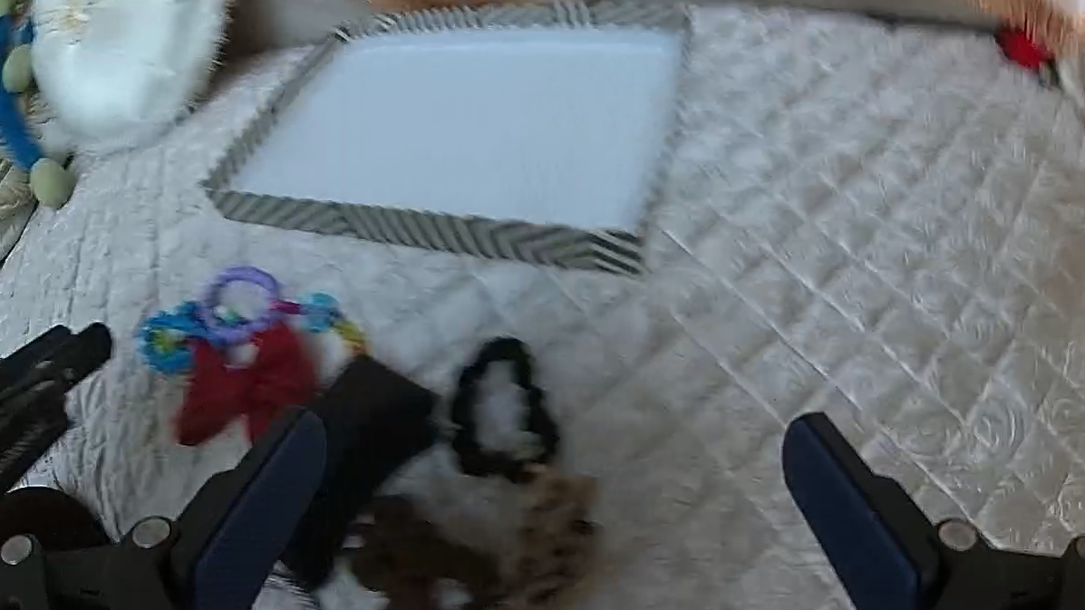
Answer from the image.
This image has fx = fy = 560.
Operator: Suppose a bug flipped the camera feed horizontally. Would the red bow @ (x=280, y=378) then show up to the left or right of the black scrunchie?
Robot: right
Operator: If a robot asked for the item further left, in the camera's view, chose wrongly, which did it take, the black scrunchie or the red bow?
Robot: the black scrunchie
